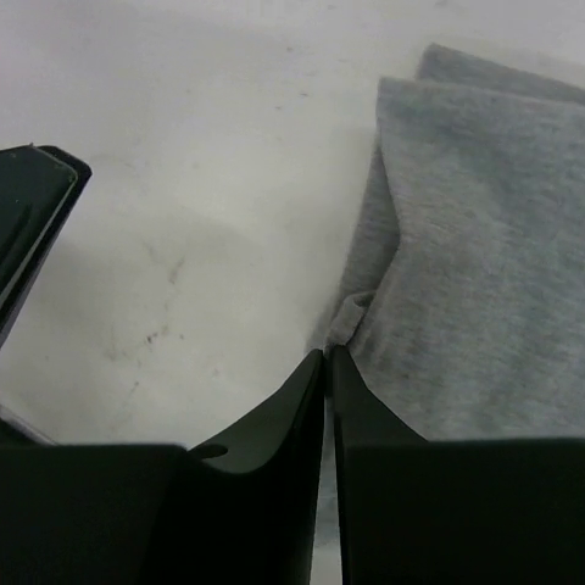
Q1. Find the left/right offset of the grey fabric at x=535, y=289 relative to the tips of the gripper.
A: 89 mm to the right
B: 89 mm to the left
A1. A

Q2. Along the approach direction, how far is the grey fabric past the fingertips?
A: 97 mm
B: 56 mm
C: 18 mm
D: 32 mm
A2. B

